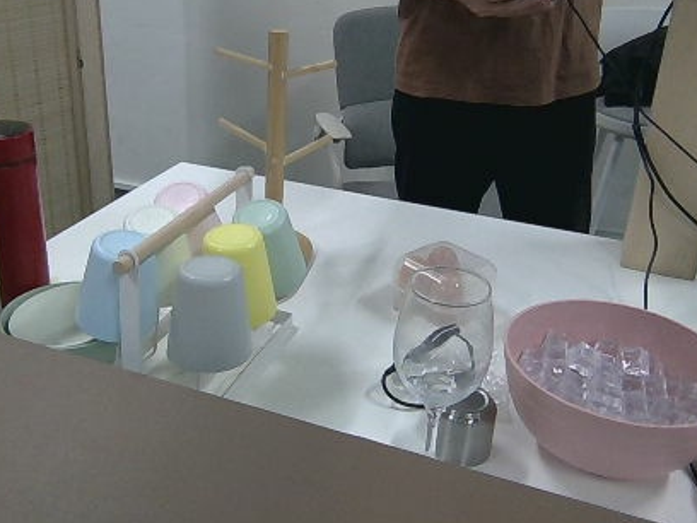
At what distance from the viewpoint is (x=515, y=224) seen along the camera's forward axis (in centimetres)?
119.4

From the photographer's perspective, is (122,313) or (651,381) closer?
(122,313)

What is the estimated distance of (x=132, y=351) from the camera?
2.249ft

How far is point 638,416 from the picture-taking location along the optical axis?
693 millimetres

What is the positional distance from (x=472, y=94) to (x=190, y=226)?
0.828m

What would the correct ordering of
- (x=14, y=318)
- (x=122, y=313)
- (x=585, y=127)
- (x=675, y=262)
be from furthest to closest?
(x=585, y=127), (x=675, y=262), (x=14, y=318), (x=122, y=313)

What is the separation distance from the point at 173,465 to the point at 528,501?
0.237m

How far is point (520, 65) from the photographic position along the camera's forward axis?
138.8 centimetres

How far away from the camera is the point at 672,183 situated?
1021 millimetres

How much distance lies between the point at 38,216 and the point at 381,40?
1.397m

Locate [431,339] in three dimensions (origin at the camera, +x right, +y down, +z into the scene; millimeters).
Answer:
(60, 57, 588)

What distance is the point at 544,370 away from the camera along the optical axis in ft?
2.411

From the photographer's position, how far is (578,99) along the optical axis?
4.777 ft

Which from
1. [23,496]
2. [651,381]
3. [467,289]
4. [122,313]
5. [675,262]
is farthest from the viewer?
[675,262]

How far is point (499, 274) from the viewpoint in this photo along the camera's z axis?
3.441 feet

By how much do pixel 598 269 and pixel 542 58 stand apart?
0.472m

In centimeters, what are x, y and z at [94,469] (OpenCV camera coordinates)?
(-17.0, 13.9, 53.2)

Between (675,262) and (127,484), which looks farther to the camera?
(675,262)

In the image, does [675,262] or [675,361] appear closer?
[675,361]

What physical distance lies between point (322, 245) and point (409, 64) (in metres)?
0.517

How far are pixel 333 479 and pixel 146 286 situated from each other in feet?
0.888

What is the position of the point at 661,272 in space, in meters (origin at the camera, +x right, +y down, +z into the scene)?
(0.412, 0.014, 1.071)

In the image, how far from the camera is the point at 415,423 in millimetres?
763
